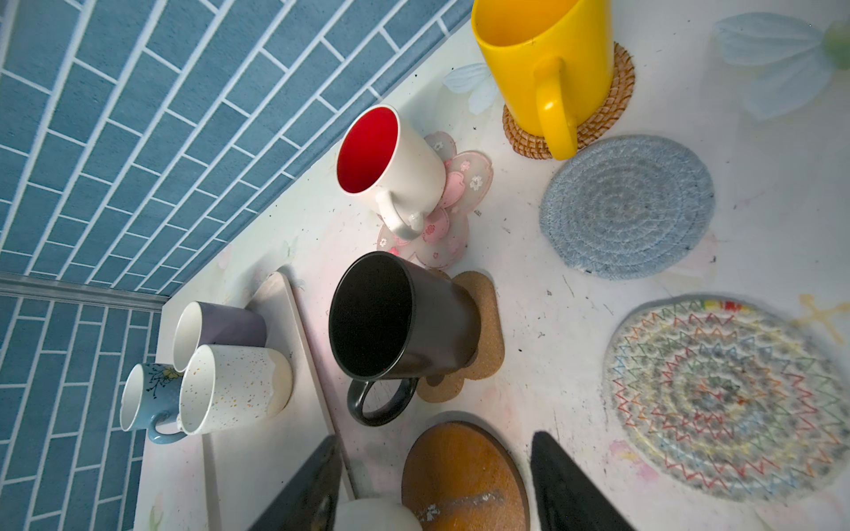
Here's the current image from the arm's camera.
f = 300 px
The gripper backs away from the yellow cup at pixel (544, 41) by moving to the left.
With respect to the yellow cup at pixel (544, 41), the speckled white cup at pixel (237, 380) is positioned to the left in the frame.
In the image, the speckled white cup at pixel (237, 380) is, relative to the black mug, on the left.
